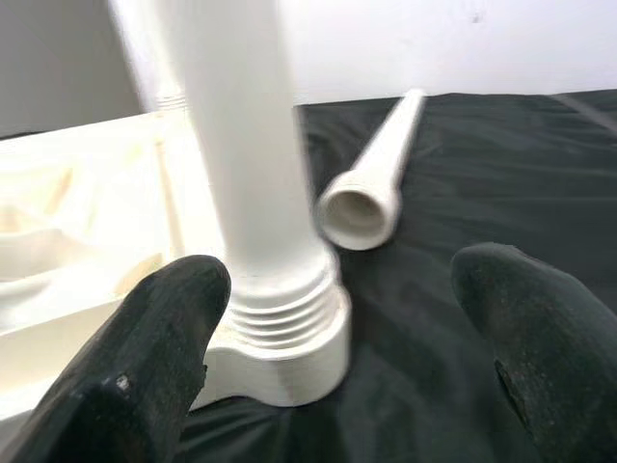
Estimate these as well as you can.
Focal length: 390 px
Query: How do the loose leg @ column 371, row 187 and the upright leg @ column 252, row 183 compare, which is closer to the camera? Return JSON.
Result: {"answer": "upright leg"}
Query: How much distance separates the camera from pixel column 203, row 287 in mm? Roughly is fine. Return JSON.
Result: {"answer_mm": 85}
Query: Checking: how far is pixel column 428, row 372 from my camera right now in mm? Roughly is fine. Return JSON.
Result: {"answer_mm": 182}
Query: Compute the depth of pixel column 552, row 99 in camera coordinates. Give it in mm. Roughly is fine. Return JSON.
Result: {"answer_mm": 503}
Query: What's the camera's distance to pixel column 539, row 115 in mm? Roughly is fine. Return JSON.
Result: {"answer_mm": 455}
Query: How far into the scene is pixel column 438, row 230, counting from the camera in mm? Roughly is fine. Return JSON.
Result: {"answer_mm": 275}
